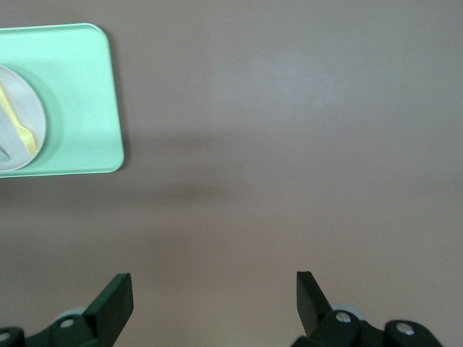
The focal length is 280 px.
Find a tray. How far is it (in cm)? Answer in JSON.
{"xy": [63, 61], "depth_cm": 50.3}
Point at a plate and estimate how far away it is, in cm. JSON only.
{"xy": [15, 157], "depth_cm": 54.3}
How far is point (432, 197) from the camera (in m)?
0.539
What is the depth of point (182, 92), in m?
0.512
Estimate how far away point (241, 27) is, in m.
0.484
